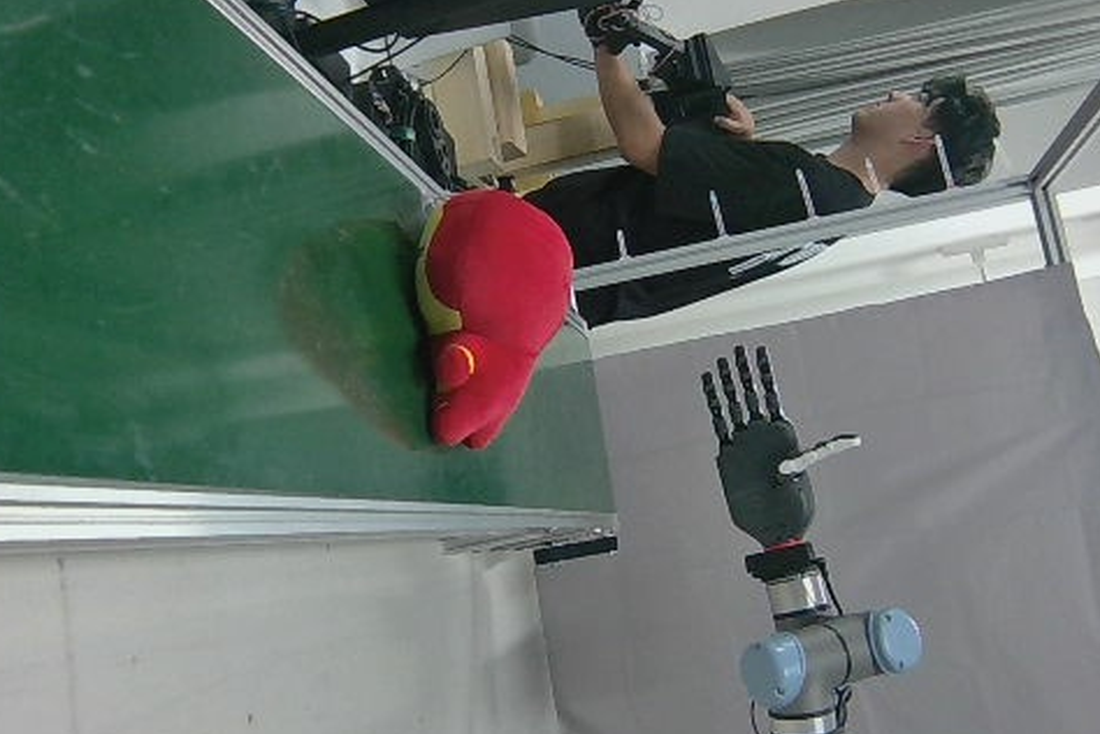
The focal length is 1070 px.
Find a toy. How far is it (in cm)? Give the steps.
Pixel: (493, 254)
Endpoints: (494, 191), (494, 440)
Apparent size = 440 − 191 = 249 px
Physical size ≈ 19.1 cm
Distance = focal length × physical size ÷ apparent size = 1070 × 19.1 ÷ 249 = 82.1 cm
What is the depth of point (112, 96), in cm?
43.0
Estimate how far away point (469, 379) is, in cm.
77.9
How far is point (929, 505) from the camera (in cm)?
165.3
